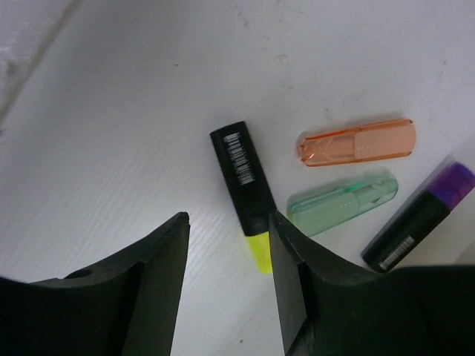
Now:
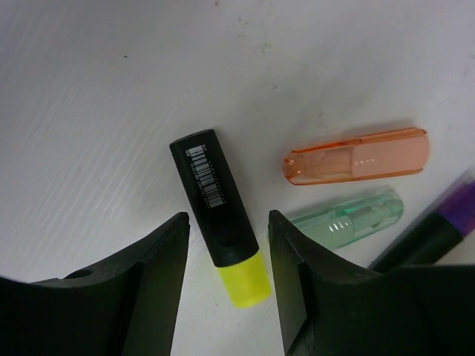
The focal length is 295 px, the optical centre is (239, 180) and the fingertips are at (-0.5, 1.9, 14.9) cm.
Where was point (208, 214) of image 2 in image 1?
[240, 190]
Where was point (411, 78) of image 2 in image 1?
[398, 78]
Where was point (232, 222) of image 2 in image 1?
[260, 197]
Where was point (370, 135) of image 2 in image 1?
[368, 124]
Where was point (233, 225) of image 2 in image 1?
[260, 198]
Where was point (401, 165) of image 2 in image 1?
[394, 149]
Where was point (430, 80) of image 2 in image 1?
[413, 80]
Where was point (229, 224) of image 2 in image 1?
[257, 198]
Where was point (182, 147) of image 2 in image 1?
[220, 134]
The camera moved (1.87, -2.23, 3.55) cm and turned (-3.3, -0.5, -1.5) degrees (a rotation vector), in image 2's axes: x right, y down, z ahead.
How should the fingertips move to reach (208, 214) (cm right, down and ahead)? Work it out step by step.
In image 1: (240, 190)
Lens distortion: small
Without the rotation = (240, 190) rotated by (3.3, 0.5, 1.5) degrees = (243, 173)
Shift in y = 173 - 214 = -41 px
Pixels from centre = 173 - 180 = -7 px
Depth = (focal length * move down - pixels from centre * move ahead) / shift = (295 * (-2.23) - (-7) * 3.55) / (-41) = (-657.85 - (-24.85)) / (-41) = -633 / (-41) = 15.4 cm
Right of the camera = (x - centre x) * depth / focal length = (208 - 239) * 15.4 / 295 = -1.6 cm
Down from the camera = (y - centre y) * depth / focal length = (214 - 180) * 15.4 / 295 = 1.8 cm
Offset = (right, down, depth) - fingertips = (-1.6, 1.8, 15.4) - (-0.5, 1.9, 14.9) = (-1.1, -0.1, 0.5) cm
Between the fingers? yes
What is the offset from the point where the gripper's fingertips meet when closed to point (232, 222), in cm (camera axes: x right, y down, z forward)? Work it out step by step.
In image 1: (260, 197)
Lens distortion: small
Without the rotation = (260, 197) rotated by (3.3, 0.5, 1.5) degrees = (262, 181)
Shift in y = 181 - 222 = -41 px
Pixels from centre = 181 - 180 = 1 px
Depth = (focal length * move down - pixels from centre * move ahead) / shift = (295 * (-2.23) - 1 * 3.55) / (-41) = (-657.85 - 3.55) / (-41) = -661.4 / (-41) = 16.1 cm
Right of the camera = (x - centre x) * depth / focal length = (232 - 239) * 16.1 / 295 = -0.4 cm
Down from the camera = (y - centre y) * depth / focal length = (222 - 180) * 16.1 / 295 = 2.3 cm
Offset = (right, down, depth) - fingertips = (-0.4, 2.3, 16.1) - (-0.5, 1.9, 14.9) = (0.1, 0.4, 1.2) cm
Between the fingers? maybe
